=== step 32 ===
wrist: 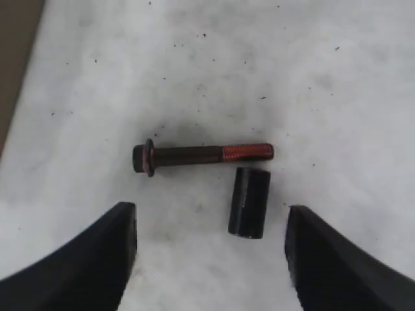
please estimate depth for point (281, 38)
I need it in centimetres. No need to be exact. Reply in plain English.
It's roughly 19 cm from the lens.
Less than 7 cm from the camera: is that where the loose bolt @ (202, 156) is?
no
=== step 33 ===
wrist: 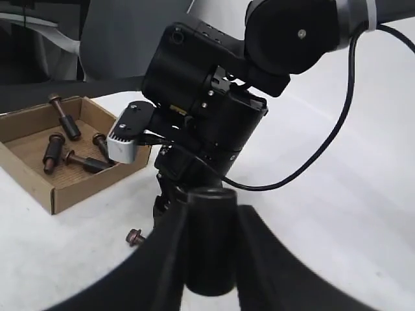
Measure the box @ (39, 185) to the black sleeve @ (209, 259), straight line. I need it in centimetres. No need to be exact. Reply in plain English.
It's about 31 cm.
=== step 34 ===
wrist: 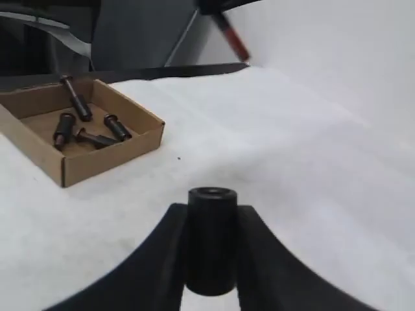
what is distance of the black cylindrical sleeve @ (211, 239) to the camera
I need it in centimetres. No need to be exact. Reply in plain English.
It's roughly 10 cm from the lens.
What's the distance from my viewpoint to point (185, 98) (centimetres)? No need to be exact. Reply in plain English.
Around 62 cm.
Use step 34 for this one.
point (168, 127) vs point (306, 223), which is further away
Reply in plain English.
My answer is point (168, 127).
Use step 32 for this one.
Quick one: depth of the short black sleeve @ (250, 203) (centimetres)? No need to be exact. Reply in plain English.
It's roughly 16 cm from the lens.
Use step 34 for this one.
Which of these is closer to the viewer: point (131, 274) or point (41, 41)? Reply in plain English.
Point (131, 274), I think.
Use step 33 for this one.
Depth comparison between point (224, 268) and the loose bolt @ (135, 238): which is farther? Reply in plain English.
The loose bolt @ (135, 238), I'd say.
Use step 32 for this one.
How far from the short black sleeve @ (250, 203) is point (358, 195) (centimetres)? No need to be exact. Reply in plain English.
6 cm
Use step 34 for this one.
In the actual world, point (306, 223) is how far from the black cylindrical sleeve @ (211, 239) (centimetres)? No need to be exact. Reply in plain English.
Somewhere around 32 cm.
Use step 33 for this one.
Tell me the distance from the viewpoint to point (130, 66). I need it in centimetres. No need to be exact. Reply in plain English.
It's roughly 105 cm from the lens.
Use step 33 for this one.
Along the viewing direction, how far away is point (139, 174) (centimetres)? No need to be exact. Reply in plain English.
About 45 cm.
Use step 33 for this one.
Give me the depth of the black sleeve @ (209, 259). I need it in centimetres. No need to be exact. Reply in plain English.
Maybe 10 cm.
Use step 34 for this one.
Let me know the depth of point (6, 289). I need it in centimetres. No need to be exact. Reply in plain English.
The depth is 24 cm.
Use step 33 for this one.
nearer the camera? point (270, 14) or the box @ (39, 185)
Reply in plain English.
Going with point (270, 14).
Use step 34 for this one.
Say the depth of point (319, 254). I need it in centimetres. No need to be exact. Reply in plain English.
36 cm from the camera.
